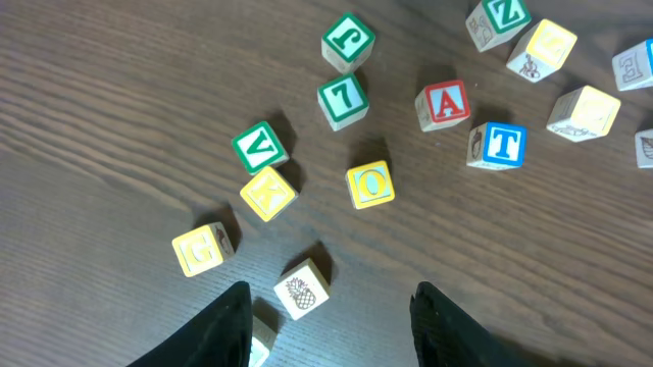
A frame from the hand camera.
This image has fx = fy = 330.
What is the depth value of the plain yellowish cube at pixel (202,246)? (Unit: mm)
240 millimeters.
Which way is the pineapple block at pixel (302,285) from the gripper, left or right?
Left.
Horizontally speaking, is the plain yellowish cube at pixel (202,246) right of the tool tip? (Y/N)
N
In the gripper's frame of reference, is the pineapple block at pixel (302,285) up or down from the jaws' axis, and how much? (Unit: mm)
Down 98 millimeters.
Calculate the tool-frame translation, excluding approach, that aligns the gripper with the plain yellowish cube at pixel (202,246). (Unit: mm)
Left 91 millimeters; down 74 millimeters.
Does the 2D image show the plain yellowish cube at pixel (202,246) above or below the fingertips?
Above.
